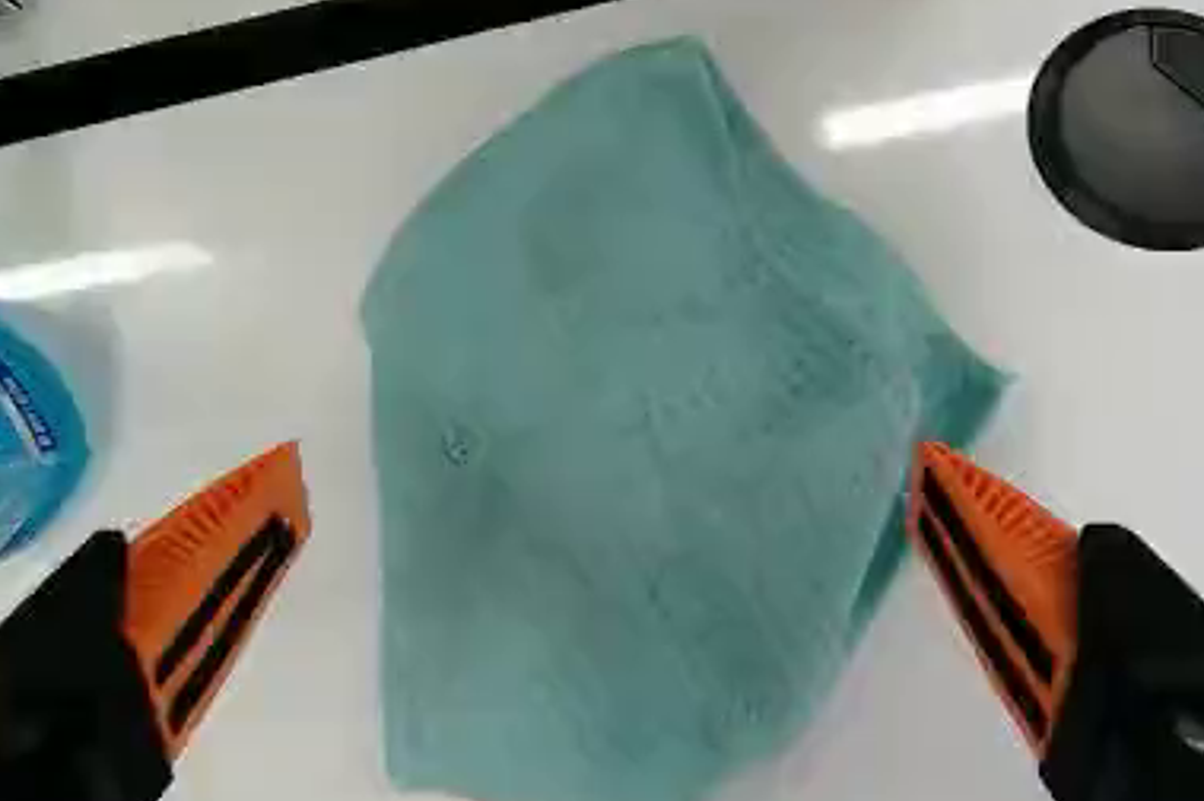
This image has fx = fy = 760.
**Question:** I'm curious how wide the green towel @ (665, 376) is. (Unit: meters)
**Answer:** About 0.22 meters across.

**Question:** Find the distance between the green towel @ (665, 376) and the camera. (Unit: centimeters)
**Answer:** 24 centimeters from the camera.

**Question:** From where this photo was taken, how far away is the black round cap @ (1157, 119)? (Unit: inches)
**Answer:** Somewhere near 11 inches.

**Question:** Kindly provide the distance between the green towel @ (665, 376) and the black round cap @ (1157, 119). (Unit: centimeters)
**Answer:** 20 centimeters

